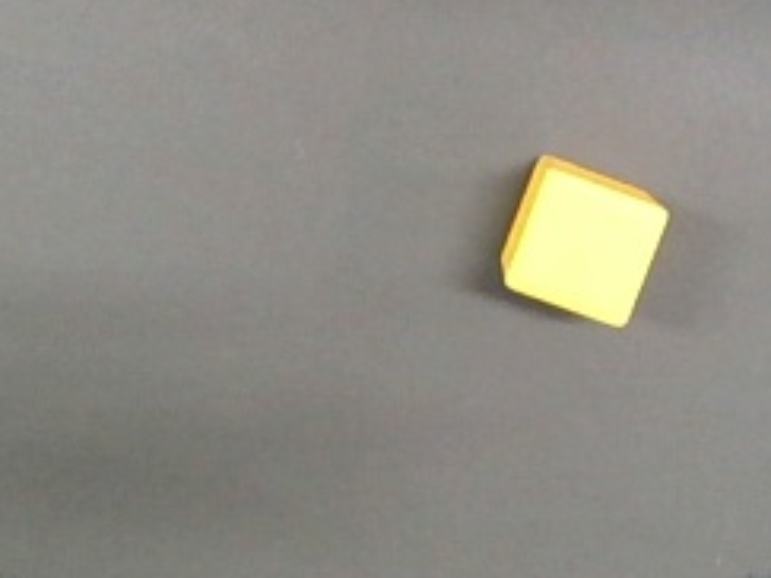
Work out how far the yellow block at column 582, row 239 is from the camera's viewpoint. 46.9 cm
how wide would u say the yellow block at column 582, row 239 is 5.4 cm
